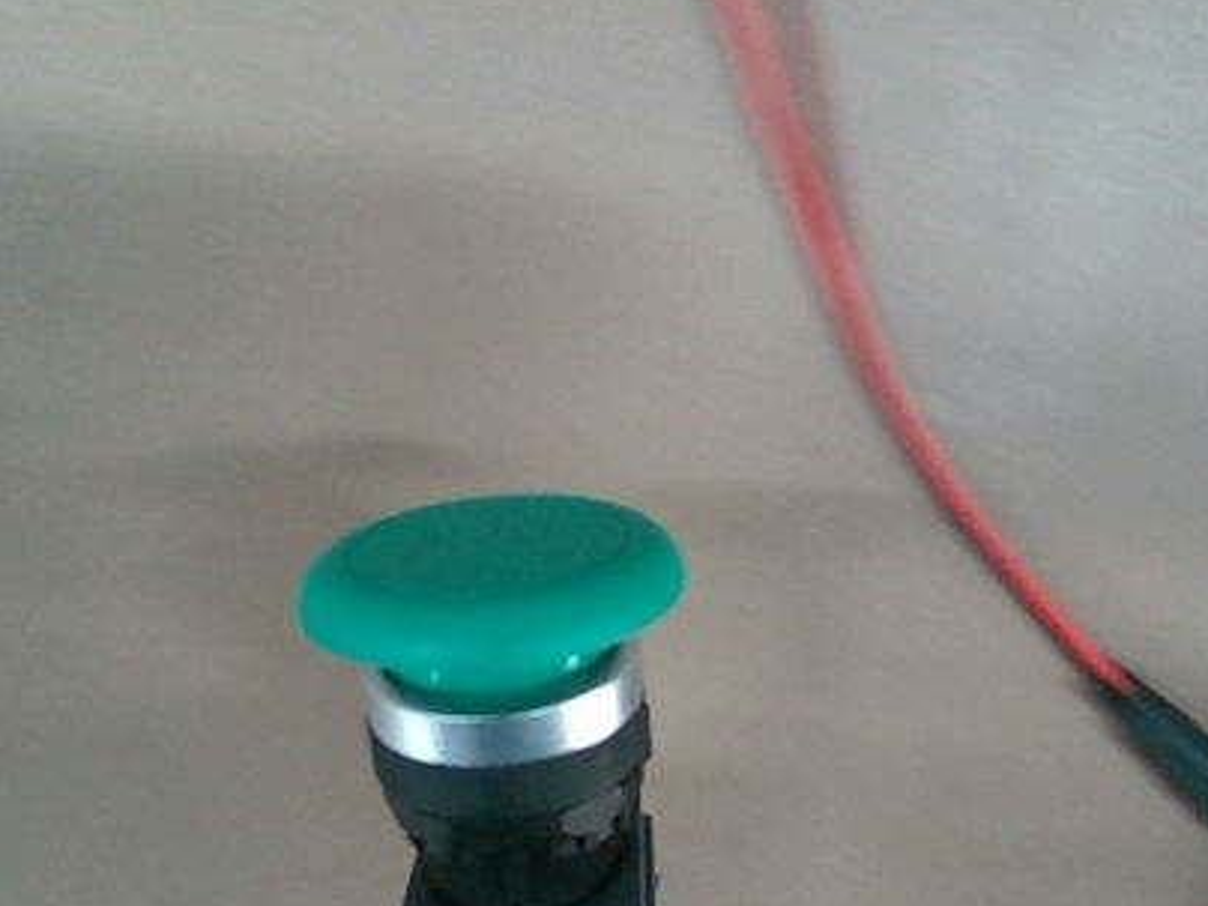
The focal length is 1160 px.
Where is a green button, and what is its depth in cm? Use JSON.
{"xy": [482, 602], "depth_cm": 11.3}
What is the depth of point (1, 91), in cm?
15.8
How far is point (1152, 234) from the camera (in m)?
0.168
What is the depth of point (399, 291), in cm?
16.9
